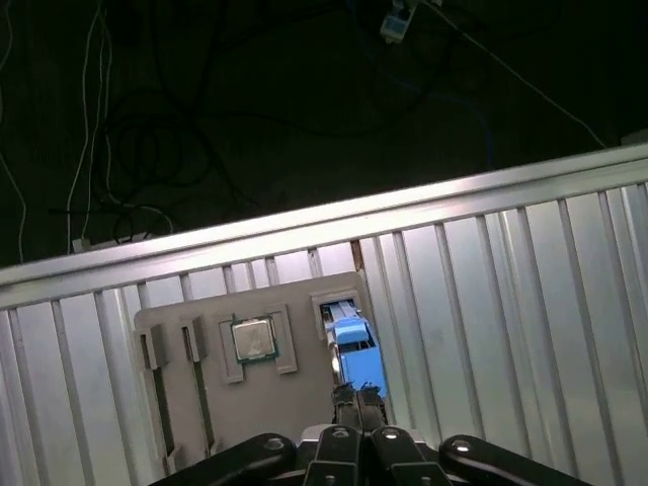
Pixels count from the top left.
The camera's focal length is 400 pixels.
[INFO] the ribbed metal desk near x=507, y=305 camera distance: 37 cm
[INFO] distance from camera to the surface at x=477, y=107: 121 cm
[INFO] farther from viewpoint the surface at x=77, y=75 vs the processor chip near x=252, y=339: the surface at x=77, y=75
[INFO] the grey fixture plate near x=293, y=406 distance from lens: 36 cm
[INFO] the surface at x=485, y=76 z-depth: 121 cm
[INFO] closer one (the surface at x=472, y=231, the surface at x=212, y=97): the surface at x=472, y=231
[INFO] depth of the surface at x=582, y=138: 123 cm
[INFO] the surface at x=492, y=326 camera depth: 37 cm
